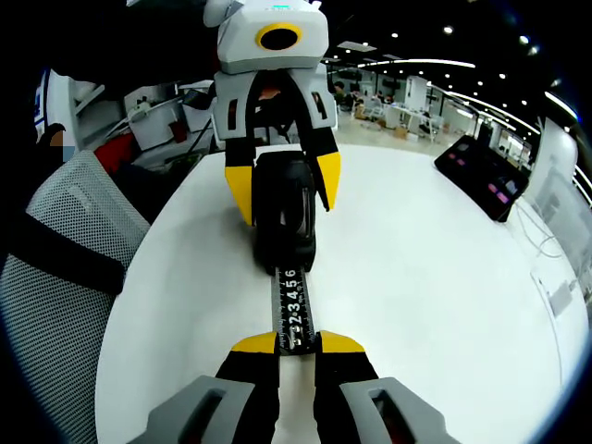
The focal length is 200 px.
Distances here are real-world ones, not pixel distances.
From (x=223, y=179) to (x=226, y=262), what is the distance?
19.3cm

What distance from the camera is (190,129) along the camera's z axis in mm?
924

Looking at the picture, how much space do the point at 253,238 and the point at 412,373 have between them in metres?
0.193

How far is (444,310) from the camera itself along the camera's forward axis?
0.424 feet

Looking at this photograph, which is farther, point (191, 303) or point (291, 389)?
point (191, 303)

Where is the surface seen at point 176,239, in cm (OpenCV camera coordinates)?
(-14.5, 0.3, 20.3)

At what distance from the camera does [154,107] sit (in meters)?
0.696

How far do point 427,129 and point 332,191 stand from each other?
463.9 cm

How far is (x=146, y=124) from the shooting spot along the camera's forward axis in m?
0.754

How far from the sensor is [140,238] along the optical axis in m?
0.215

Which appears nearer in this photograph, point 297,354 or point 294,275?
point 297,354

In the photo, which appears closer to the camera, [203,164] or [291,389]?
[291,389]

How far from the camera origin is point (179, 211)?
247 millimetres

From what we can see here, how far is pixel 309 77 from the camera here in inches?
4.61

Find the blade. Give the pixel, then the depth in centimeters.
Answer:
[291, 306], 13.4 centimeters

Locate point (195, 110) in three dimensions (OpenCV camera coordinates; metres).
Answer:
(-0.582, -0.721, 0.841)

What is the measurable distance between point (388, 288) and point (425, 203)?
0.179 metres

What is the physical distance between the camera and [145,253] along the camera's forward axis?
0.185 m
